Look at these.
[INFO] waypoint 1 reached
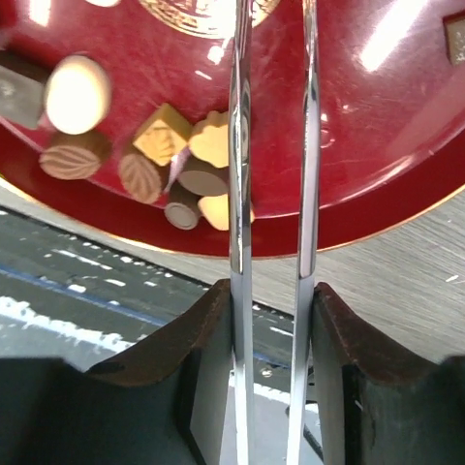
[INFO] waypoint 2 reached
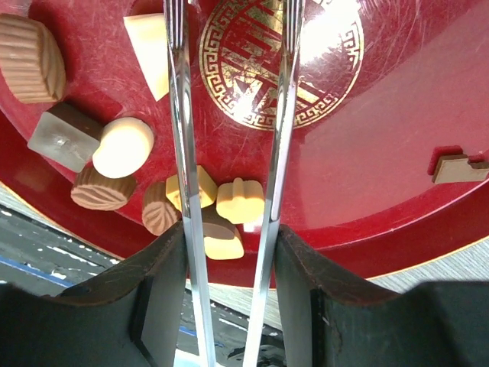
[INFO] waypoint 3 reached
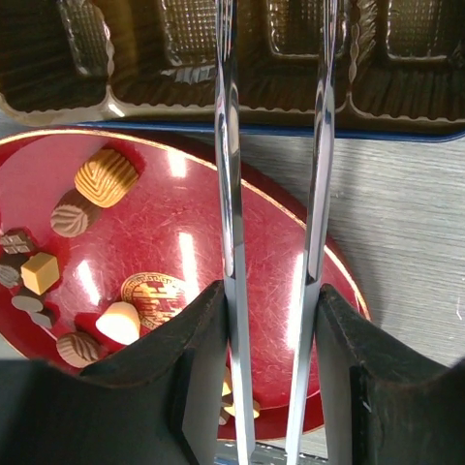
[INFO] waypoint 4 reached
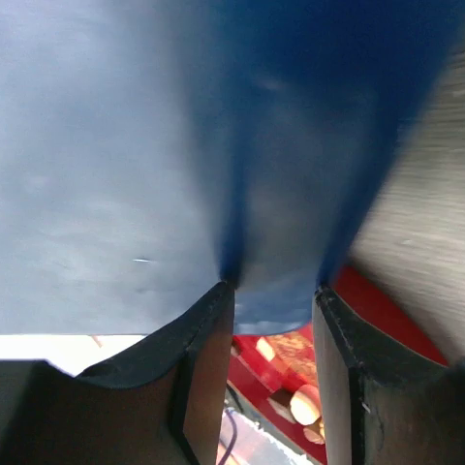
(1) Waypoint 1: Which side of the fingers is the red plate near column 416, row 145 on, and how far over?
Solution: Taken left-right from the claw, the red plate near column 416, row 145 is located 73 millimeters right.
